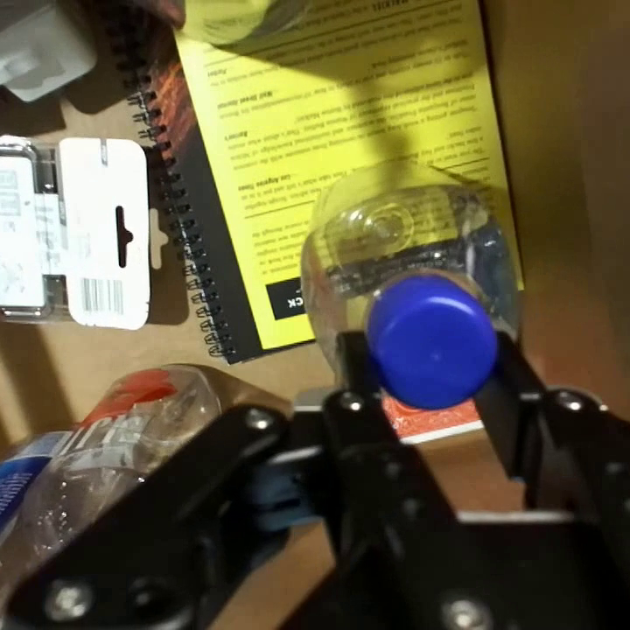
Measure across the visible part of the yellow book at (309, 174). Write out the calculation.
True span ≈ 17.1 cm
Edge pixels: (172, 201), (499, 137)
Span in the image = sqrt((499 - 172)^2 + (201 - 137)^2) = 333 px
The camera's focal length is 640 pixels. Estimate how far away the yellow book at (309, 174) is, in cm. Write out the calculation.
Depth = focal length * true span / span in the image = 640 * 17.1 / 333 = 32.9 cm
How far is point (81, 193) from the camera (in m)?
0.334
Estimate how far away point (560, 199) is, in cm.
24.4
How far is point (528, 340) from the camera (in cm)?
34.2
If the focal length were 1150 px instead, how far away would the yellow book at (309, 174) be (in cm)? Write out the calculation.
Depth = focal length * true span / span in the image = 1150 * 17.1 / 333 = 59.1 cm
